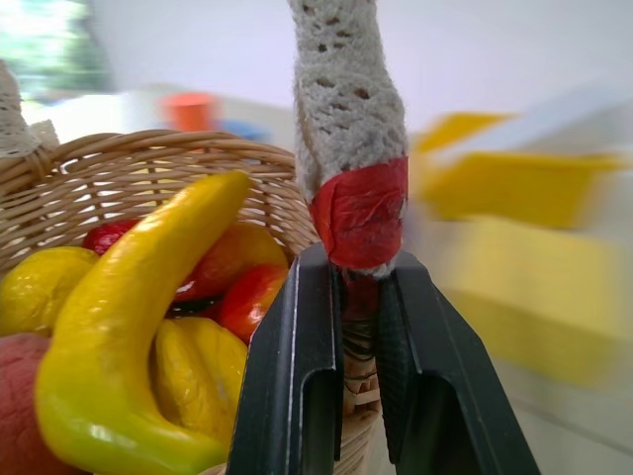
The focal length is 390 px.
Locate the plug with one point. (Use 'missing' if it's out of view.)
missing
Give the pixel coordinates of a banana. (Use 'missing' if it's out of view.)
(128, 326)
